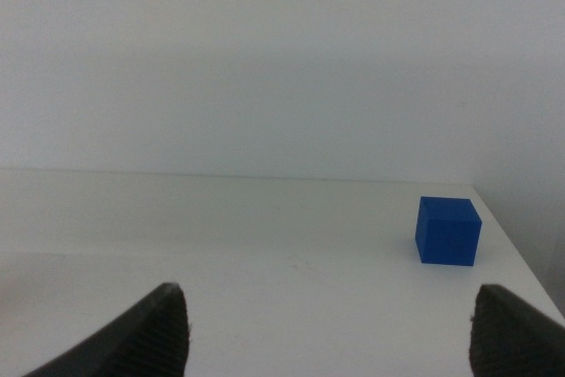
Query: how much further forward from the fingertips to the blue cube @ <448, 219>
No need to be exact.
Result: Approximately 33 centimetres.
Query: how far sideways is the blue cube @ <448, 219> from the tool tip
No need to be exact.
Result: 13 centimetres to the right.
